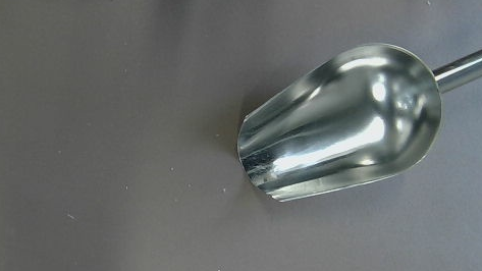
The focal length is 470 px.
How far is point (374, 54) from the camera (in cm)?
34.6
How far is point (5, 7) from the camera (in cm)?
35.5
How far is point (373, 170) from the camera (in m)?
0.35
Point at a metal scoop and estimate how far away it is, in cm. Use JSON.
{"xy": [338, 122], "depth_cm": 35.3}
